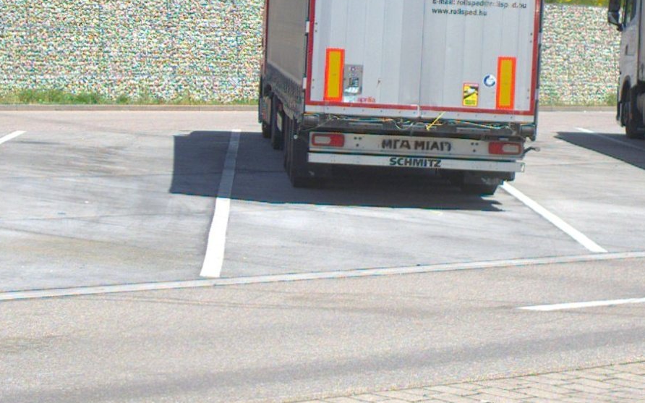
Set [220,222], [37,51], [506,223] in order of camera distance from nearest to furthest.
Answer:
[220,222], [506,223], [37,51]

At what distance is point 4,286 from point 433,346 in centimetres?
491

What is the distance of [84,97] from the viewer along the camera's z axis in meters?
50.4

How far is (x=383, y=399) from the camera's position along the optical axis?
10490mm

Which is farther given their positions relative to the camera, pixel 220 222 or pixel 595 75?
pixel 595 75

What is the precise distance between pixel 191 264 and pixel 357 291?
244 cm

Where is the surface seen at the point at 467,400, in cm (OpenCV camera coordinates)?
(62, 84, 1064)

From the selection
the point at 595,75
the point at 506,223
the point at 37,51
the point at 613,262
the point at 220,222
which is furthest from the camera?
the point at 595,75

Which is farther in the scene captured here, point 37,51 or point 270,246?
point 37,51

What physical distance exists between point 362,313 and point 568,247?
24.0 ft

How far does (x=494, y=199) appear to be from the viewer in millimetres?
27306

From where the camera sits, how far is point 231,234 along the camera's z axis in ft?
73.9

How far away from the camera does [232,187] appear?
28.8m

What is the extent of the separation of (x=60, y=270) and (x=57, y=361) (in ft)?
19.6

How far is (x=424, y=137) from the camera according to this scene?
1061 inches

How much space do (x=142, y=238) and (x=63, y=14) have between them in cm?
3057

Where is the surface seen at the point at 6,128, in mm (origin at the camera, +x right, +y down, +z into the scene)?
(-5127, -1174, 40011)

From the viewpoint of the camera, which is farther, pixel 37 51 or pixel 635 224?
pixel 37 51

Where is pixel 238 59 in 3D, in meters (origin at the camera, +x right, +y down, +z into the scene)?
(-1.89, -3.15, 55.31)

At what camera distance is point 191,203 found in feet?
85.1

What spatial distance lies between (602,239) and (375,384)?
1197cm

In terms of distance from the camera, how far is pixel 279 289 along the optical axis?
18224mm

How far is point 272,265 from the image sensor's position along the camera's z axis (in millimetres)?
20215
